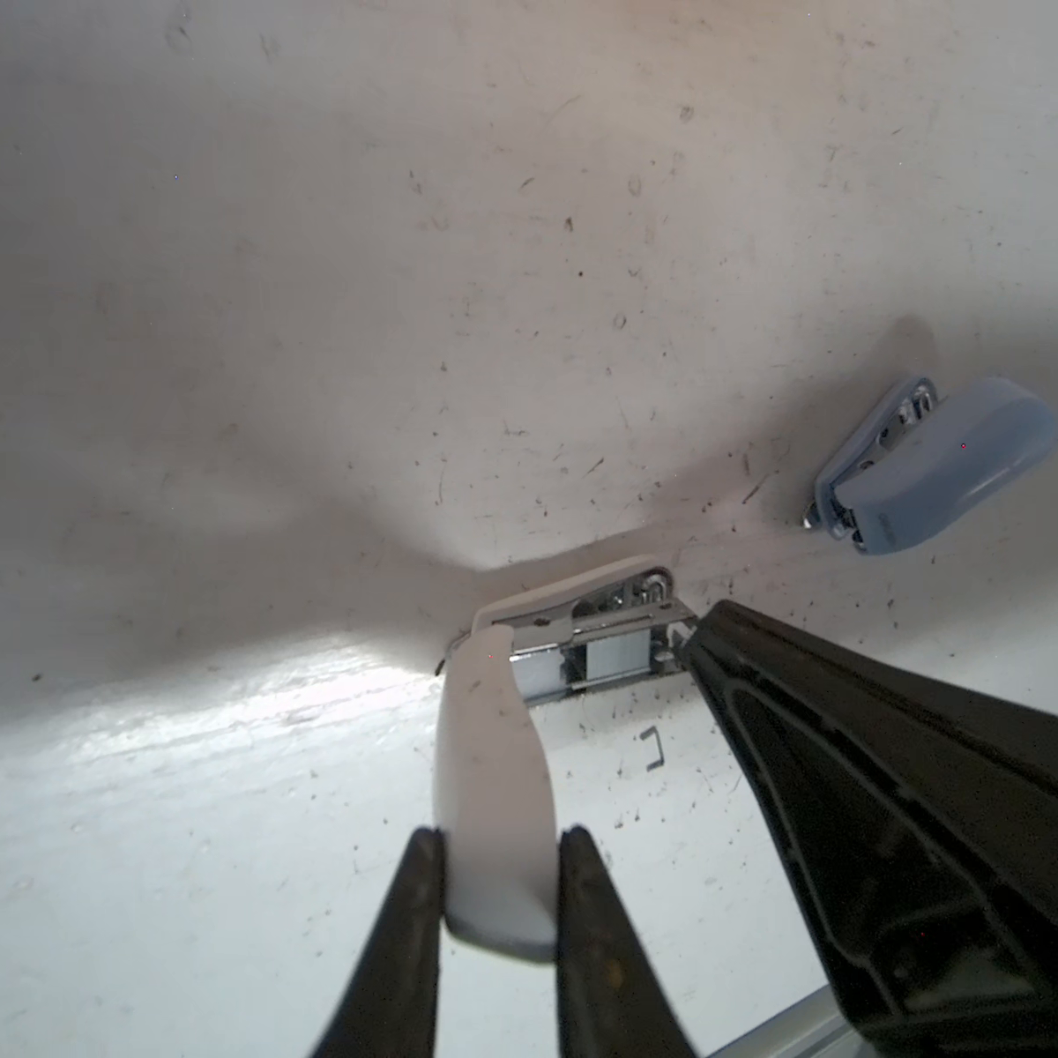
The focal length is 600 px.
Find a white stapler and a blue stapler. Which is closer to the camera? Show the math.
White stapler: at (492, 787), depth ≈ 9.1 cm
Blue stapler: at (937, 477), depth ≈ 16.2 cm
Comparison: 9.1 < 16.2
Closer to the camera: white stapler
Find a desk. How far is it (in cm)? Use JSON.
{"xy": [113, 367], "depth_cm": 10.6}
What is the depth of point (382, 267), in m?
0.121
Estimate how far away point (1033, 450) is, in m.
0.163
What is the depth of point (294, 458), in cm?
12.1
